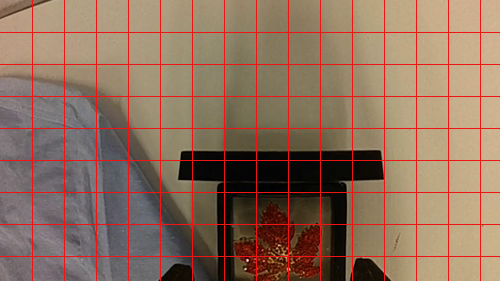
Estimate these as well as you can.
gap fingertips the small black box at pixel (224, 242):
6 centimeters
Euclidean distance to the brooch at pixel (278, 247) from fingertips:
6 centimeters
